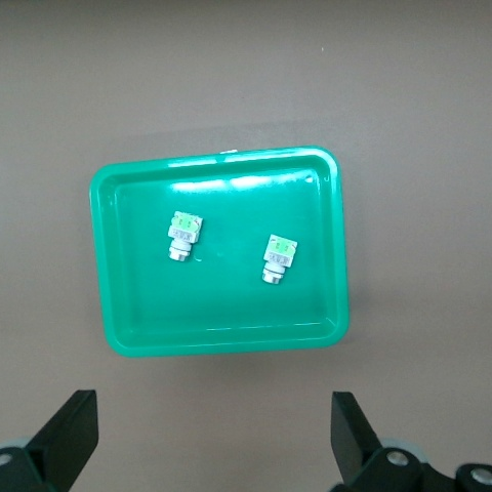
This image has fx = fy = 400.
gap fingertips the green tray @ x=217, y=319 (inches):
15.7
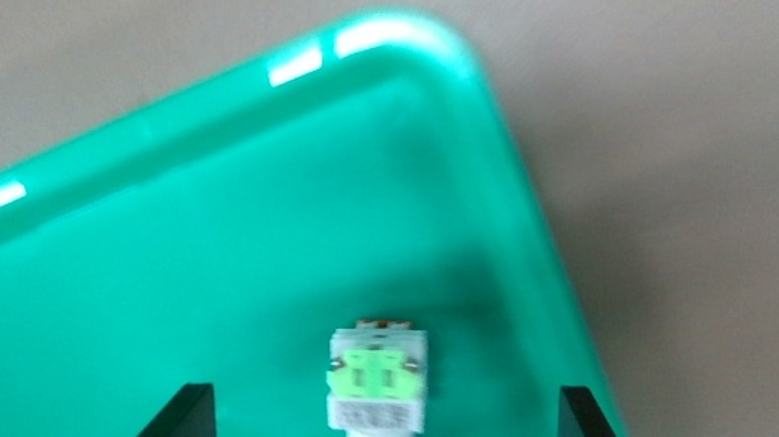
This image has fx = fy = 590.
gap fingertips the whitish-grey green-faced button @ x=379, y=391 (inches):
2.7
